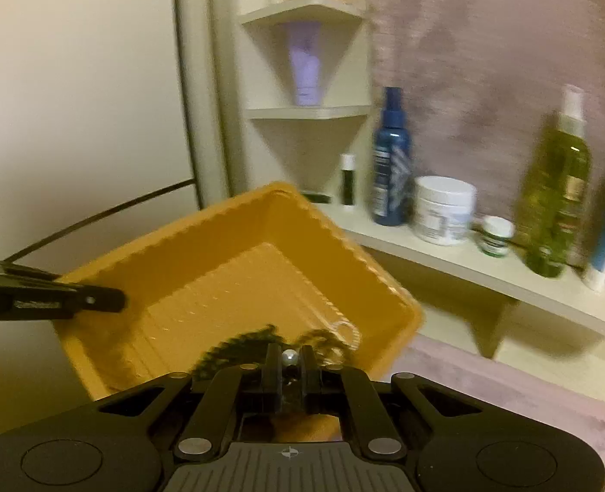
Question: Depth of the point at 343,324 minus depth of the point at 88,273?
Options: 3 centimeters | 12 centimeters | 8 centimeters | 5 centimeters
Answer: 12 centimeters

Question: Between the point at 261,283 and the point at 147,288, which is further from where the shot was taken?
Options: the point at 147,288 | the point at 261,283
Answer: the point at 261,283

Question: Find out if the point at 535,183 is farther than 40 centimeters from the camera
Options: No | Yes
Answer: No

Question: How far is the point at 397,242 away from the point at 535,183?
Options: 4 centimeters | 16 centimeters | 8 centimeters
Answer: 16 centimeters

Question: Is it more than 4 centimeters from the camera to the point at 227,436?
Options: Yes | No
Answer: Yes

Question: I need the actual distance from the point at 343,324 to the point at 147,288, not the on-screen one.
Options: 14 centimeters | 19 centimeters
Answer: 19 centimeters

